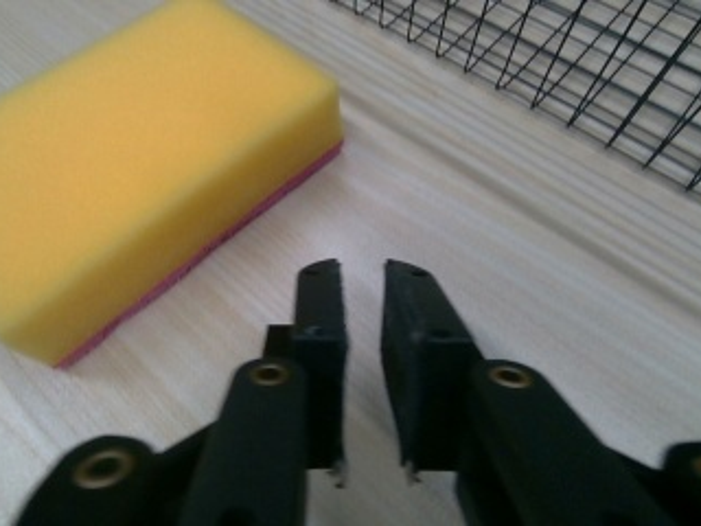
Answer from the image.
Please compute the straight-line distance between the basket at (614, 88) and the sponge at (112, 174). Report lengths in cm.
16.7

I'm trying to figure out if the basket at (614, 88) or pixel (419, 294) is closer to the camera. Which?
pixel (419, 294)

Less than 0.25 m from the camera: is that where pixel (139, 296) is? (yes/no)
Yes.

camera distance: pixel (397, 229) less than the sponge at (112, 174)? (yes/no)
No.

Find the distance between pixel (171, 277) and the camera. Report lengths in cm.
13.2

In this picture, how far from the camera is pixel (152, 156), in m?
0.120

